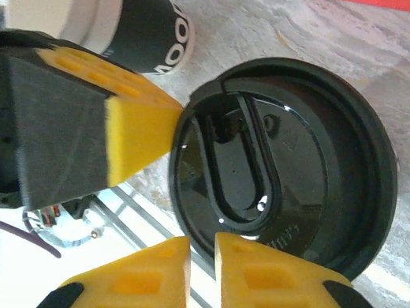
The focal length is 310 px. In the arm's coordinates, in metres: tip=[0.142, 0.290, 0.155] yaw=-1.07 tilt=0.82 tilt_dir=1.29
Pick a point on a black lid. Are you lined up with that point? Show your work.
Black lid: at (294, 171)
Going straight down, the gripper lands at: (330, 199)
Offset right in the picture ~ 0.023 m, ignoring height (the point only appears left of the landing spot because of the viewpoint)
Offset up in the picture ~ 0.023 m
Picture right, in the arm's axes = (cos(yaw), sin(yaw)) = (cos(-1.07), sin(-1.07)) = (0.480, -0.877)
Picture up, in the arm's axes = (-sin(yaw), cos(yaw)) = (0.877, 0.480)
Move = offset right * picture right + offset up * picture up = 0.023 * (0.480, -0.877) + 0.023 * (0.877, 0.480) = (0.031, -0.009) m
Goal = tip + move = (0.142, 0.290) + (0.031, -0.009) = (0.173, 0.281) m
Distance to move = sqrt(0.031**2 + (-0.009)**2) = 0.032 m
Lined up (within 0.02 m)? 0.032 >= 0.02, so no
